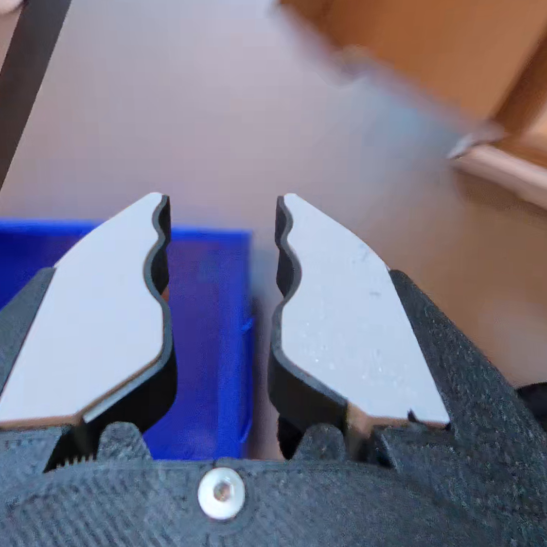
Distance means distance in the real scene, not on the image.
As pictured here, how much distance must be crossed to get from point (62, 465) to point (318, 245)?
0.072m

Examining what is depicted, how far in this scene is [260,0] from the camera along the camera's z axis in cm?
26.3

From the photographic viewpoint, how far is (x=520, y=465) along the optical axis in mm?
66

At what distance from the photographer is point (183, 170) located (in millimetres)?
297

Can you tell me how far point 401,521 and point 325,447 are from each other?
0.042 feet

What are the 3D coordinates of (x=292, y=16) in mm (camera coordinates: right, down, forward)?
(7, -100, 141)

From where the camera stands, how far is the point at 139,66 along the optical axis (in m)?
0.288

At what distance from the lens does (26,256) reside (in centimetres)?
33.7

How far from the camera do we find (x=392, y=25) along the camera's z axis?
18.5 cm

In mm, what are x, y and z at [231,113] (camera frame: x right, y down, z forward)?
(-33, -123, 282)

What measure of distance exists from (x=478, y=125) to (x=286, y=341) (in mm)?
162

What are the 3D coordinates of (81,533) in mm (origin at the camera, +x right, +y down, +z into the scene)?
(-23, 30, 48)

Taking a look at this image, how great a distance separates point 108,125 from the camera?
30.1 cm

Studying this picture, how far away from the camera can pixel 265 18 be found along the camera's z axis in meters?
0.265

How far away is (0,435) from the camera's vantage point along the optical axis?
0.059 metres
